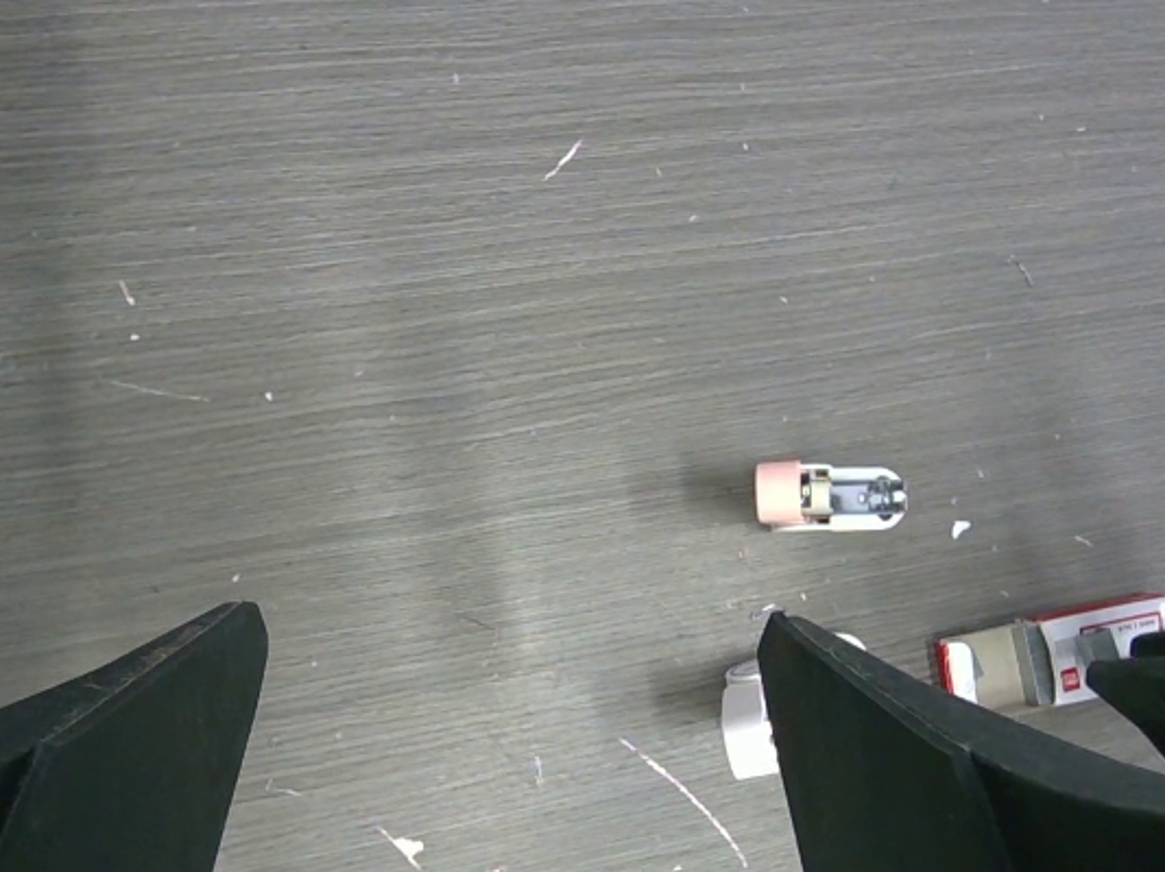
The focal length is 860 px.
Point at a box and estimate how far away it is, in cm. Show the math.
Location: (1033, 659)
Edges: (1051, 615), (1069, 702)
Span in the image = √((1069 - 1051)² + (702 - 615)²) = 89 px
True span ≈ 4.0 cm
Depth = focal length · true span / span in the image = 860 · 4.0 / 89 = 38.7 cm
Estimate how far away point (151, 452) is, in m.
0.33
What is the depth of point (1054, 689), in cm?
37.7
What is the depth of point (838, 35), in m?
0.39
